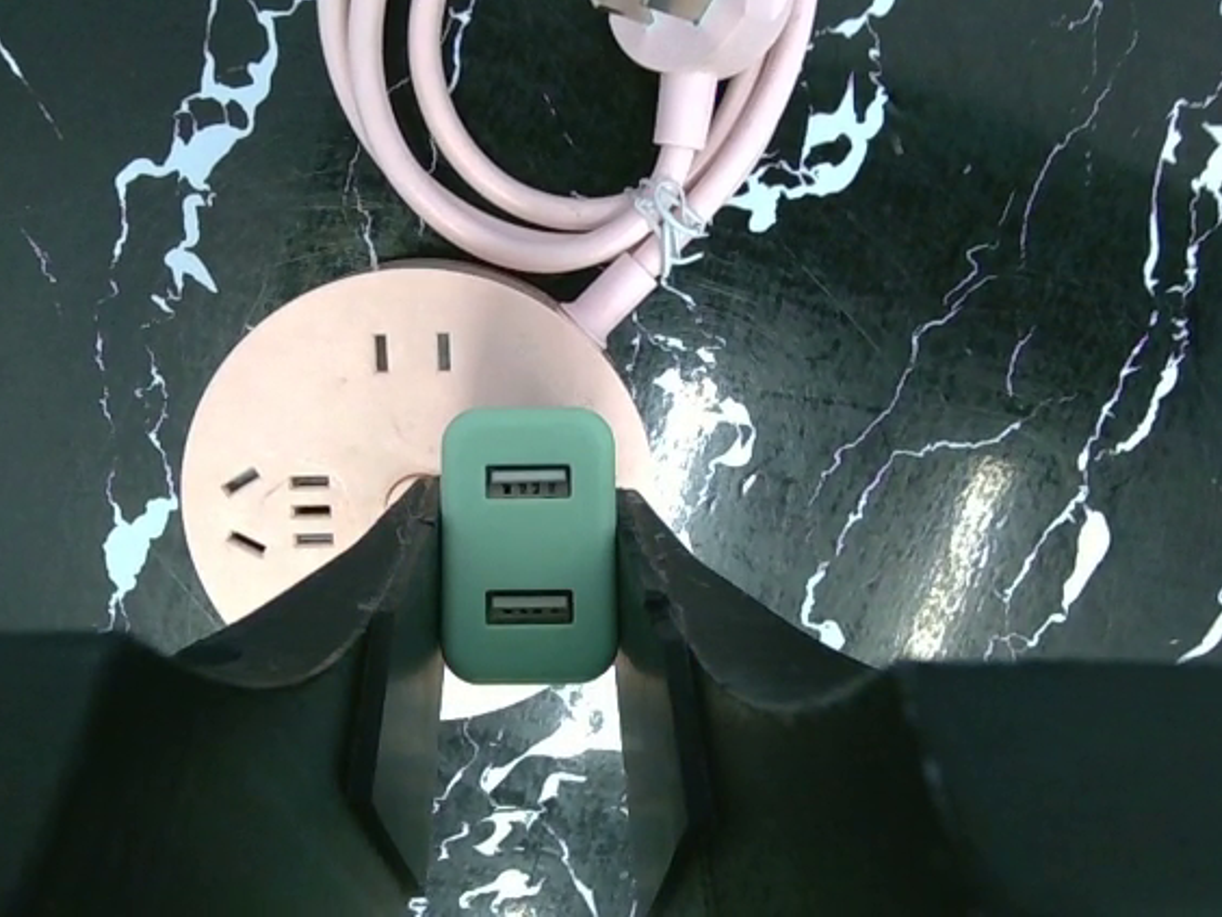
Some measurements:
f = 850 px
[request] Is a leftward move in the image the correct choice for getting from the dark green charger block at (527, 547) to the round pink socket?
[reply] yes
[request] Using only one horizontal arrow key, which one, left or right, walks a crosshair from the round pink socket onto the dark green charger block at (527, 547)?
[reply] right
